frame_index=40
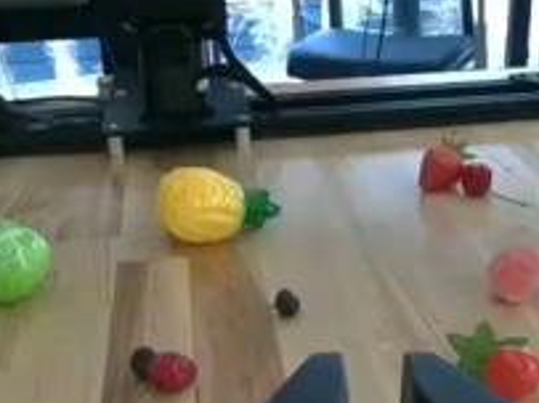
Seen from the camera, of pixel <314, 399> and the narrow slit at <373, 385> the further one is the narrow slit at <373, 385>.
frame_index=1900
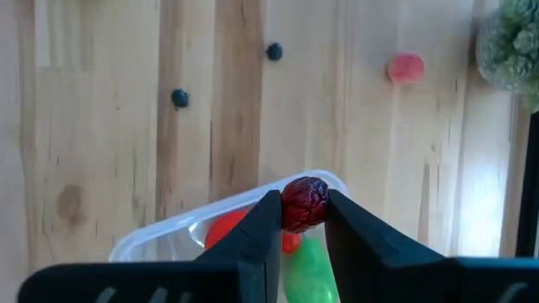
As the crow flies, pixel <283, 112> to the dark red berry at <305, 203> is 17.9 centimetres.
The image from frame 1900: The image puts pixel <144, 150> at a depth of 24.3 centimetres.
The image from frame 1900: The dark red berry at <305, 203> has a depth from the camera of 9.5 centimetres.
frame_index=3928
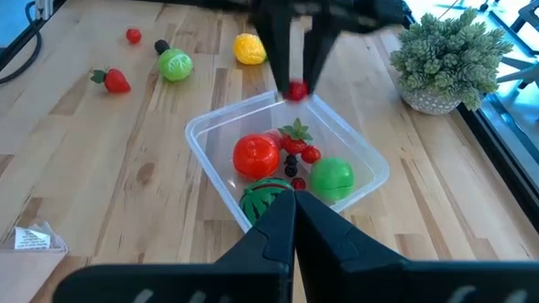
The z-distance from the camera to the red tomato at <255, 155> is 32.8 centimetres.
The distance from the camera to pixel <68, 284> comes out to 3.4 centimetres.
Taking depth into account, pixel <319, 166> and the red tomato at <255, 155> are 7.1 centimetres apart.
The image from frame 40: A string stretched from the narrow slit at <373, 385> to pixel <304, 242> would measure 16.9 centimetres.
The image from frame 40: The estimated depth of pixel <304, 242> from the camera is 56.2 centimetres.
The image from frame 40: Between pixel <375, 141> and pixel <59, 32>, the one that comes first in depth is pixel <375, 141>.
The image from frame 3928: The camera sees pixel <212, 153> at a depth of 38.5 centimetres.
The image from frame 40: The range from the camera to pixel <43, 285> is 51.9 centimetres.
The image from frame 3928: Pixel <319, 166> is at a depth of 31.8 centimetres.
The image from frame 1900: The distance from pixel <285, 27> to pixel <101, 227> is 23.6 centimetres.
